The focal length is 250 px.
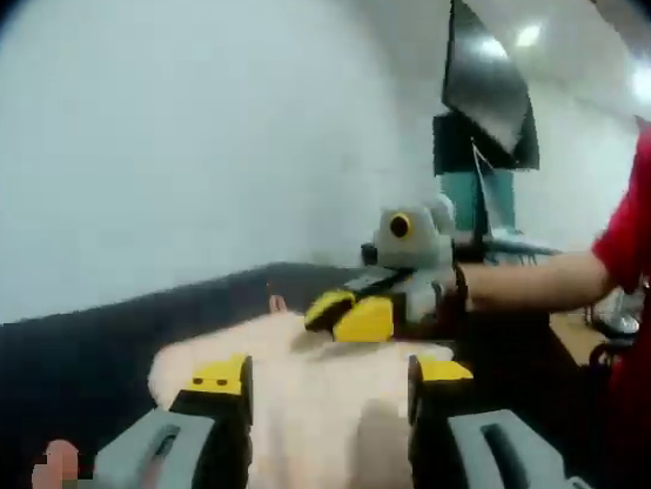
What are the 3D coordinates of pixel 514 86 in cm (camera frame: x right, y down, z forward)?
(63.7, -54.4, 52.9)

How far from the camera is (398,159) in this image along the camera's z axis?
1.776 m

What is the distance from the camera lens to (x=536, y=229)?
122.0cm

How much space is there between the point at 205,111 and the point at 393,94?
65.07 inches

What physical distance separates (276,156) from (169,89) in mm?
403

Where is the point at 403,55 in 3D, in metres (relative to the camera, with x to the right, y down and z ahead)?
(0.693, -1.706, 1.684)

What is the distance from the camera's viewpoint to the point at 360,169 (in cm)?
124.5

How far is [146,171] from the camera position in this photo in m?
0.390

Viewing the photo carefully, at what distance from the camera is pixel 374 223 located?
56.60 inches

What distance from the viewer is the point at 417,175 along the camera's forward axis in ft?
7.209

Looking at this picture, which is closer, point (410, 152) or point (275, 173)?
point (275, 173)

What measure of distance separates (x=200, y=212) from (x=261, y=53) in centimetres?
55.6

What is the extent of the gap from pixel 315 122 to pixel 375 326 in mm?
903

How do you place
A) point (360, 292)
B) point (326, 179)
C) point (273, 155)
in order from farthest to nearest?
point (326, 179) → point (273, 155) → point (360, 292)

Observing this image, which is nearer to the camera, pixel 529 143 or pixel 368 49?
pixel 529 143

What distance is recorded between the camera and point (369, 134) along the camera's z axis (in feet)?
4.331

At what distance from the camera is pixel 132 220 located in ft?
1.228

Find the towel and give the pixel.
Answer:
[300, 424]
